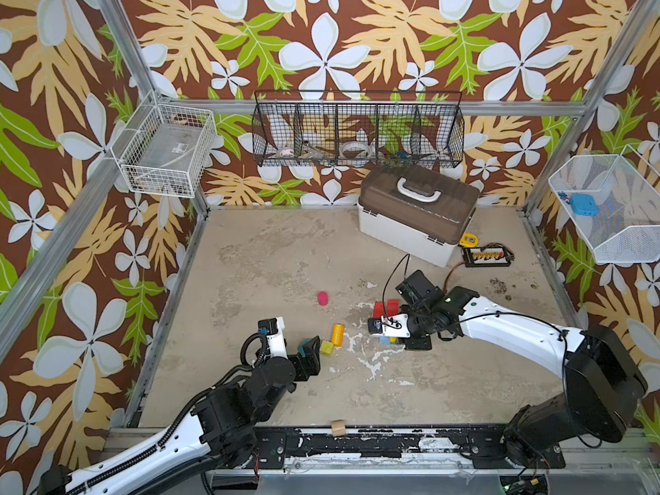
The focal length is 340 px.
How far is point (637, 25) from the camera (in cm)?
78.3
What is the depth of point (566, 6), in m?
0.78
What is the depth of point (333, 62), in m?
0.87
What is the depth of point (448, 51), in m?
0.85
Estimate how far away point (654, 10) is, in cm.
75.9
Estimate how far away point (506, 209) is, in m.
1.26
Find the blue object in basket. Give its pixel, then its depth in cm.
(583, 204), 87.2 cm
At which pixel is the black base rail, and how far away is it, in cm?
(350, 446), 76.4 cm
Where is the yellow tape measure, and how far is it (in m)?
(468, 240), 1.112 m
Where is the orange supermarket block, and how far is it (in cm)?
(339, 330), 92.6 cm
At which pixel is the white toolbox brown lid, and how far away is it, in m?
(417, 209), 0.959 m
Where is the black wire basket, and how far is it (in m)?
(298, 129), 0.990 m
